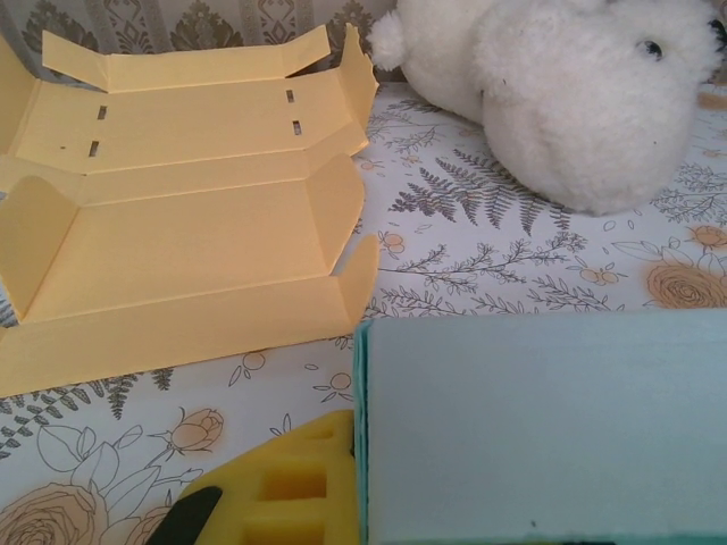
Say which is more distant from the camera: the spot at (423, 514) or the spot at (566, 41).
spot at (566, 41)
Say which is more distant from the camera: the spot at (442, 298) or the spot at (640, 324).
spot at (442, 298)
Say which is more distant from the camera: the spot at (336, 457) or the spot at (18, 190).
spot at (18, 190)
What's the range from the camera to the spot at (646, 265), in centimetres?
23.6
